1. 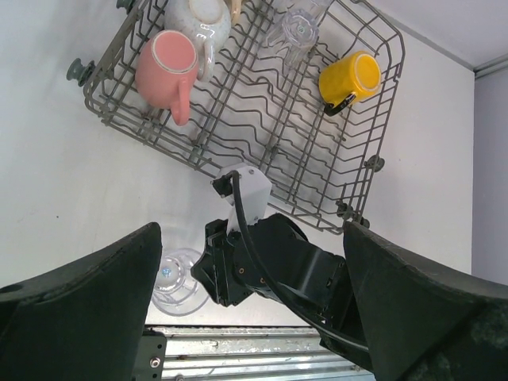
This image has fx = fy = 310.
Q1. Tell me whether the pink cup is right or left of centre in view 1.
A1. Left

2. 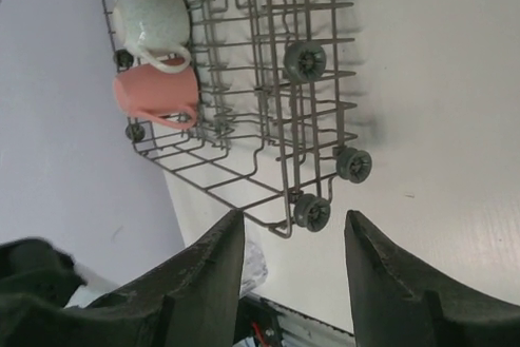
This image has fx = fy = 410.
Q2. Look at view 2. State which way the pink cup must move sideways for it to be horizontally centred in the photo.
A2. Right

